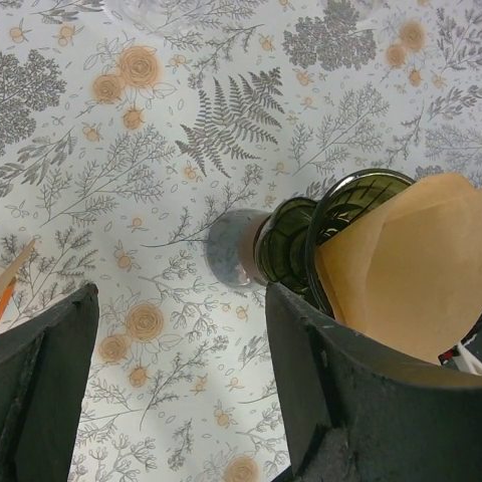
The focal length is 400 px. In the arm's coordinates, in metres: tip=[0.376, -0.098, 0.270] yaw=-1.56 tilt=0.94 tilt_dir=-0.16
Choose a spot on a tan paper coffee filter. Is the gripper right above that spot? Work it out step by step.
Tan paper coffee filter: at (406, 275)
Going straight down, the gripper lands at: (124, 276)
Offset right in the image ≈ 0.139 m
Offset up in the image ≈ 0.004 m
Image right, in the arm's axes = (cos(yaw), sin(yaw)) = (cos(-1.56), sin(-1.56)) = (0.011, -1.000)
Image up, in the arm's axes = (-sin(yaw), cos(yaw)) = (1.000, 0.011)
Move = offset right × image right + offset up × image up = 0.139 × (0.011, -1.000) + 0.004 × (1.000, 0.011) = (0.006, -0.139) m
Goal = tip + move = (0.376, -0.098) + (0.006, -0.139) = (0.382, -0.237) m
Length of the move = √(0.006² + (-0.139)²) = 0.139 m
Lined up (within 0.02 m)? 0.139 ≥ 0.02, so no
